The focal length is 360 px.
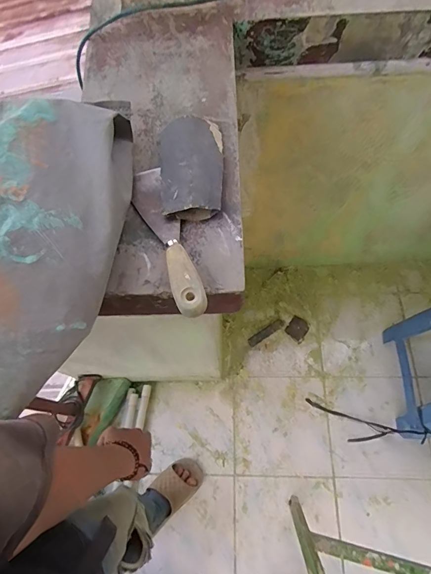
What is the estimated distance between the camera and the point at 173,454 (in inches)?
45.31

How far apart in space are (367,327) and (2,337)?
1190 mm

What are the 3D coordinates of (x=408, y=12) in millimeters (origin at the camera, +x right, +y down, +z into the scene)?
(296, -423, 561)

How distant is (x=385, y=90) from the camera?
28.08 inches

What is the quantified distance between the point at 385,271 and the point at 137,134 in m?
1.138

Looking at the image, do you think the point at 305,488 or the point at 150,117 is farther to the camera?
the point at 305,488

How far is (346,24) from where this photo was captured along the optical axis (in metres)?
0.574

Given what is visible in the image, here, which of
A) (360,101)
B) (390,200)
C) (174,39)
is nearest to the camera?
(174,39)

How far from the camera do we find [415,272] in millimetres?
1289

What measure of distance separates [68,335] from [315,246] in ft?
3.389

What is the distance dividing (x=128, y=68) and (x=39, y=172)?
0.847 feet

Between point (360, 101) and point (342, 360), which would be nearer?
point (360, 101)

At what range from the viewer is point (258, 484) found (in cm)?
109.7

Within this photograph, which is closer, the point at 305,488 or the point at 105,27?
the point at 105,27

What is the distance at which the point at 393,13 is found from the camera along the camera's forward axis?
0.558m

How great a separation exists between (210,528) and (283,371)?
512mm

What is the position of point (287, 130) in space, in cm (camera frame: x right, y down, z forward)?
(15.9, -34.5, 80.2)

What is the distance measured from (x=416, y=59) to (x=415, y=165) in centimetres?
31.5

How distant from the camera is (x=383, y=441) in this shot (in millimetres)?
1111

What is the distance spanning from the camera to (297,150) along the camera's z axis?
86.1cm

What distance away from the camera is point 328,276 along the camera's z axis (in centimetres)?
134.4

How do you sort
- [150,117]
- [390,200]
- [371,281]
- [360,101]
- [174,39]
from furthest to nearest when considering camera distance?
1. [371,281]
2. [390,200]
3. [360,101]
4. [174,39]
5. [150,117]

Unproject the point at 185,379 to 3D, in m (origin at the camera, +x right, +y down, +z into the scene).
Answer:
(-0.101, 0.313, 1.230)
